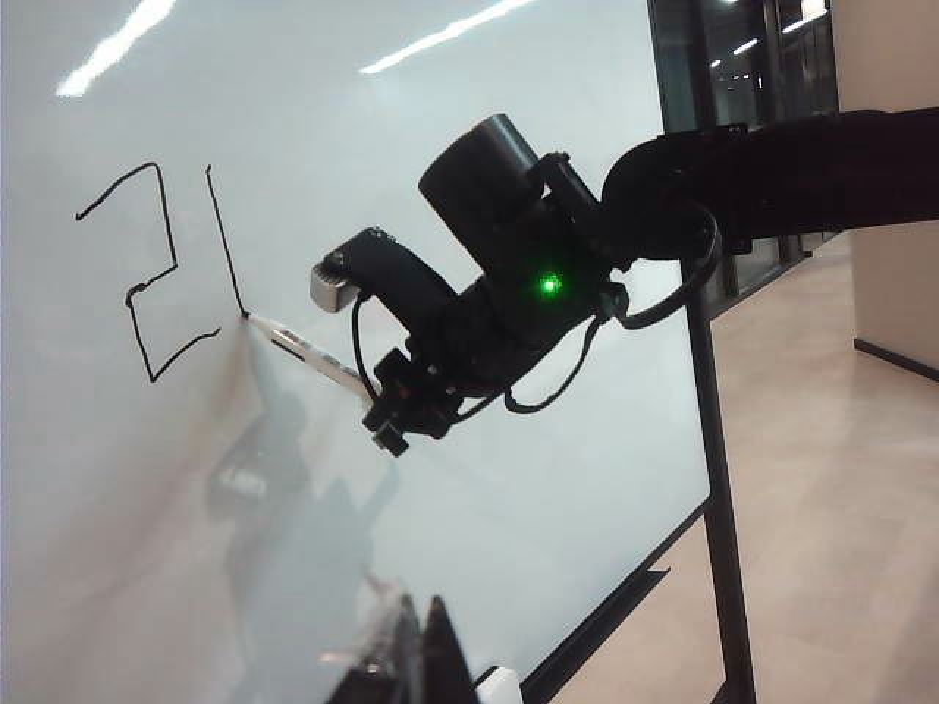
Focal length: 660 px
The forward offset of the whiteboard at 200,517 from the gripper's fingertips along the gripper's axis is 286 mm.
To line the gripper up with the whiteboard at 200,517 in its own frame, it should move 190 mm left and 246 mm down.
